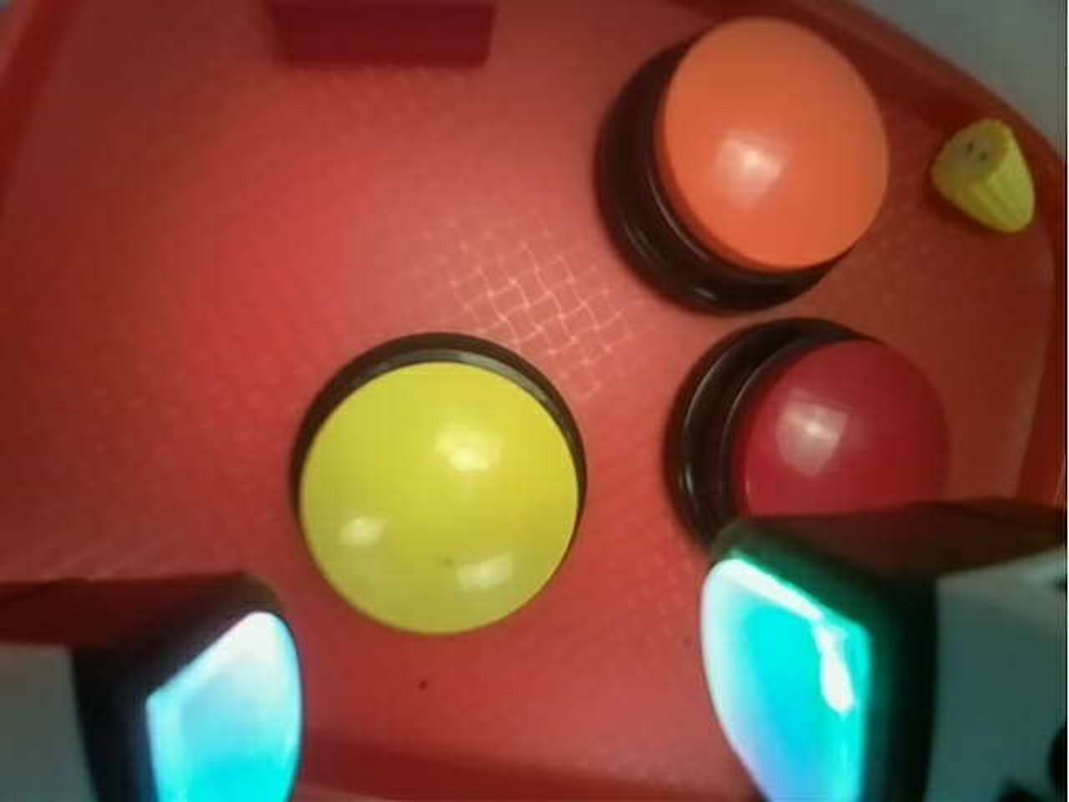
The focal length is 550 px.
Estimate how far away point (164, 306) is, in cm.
15.7
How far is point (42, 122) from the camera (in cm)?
14.9
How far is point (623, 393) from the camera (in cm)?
17.6
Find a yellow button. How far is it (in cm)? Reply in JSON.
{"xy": [440, 502], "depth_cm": 13.5}
